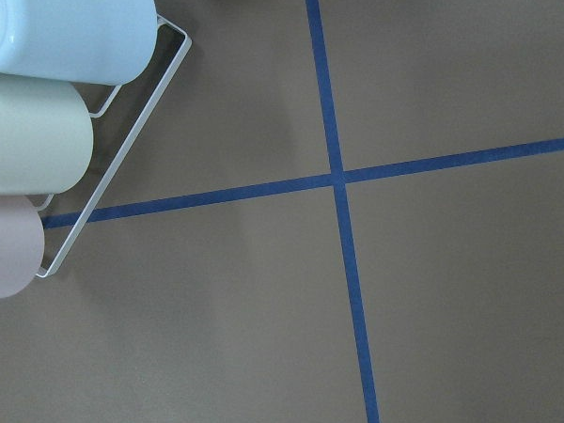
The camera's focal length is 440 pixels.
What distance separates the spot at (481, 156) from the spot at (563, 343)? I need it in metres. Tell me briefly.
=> roughly 0.167 metres
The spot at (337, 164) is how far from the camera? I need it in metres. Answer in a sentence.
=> That's 0.349 metres.
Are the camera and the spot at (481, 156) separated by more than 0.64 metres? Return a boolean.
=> false
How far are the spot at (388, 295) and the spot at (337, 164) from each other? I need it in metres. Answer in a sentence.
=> It comes to 0.115 metres.
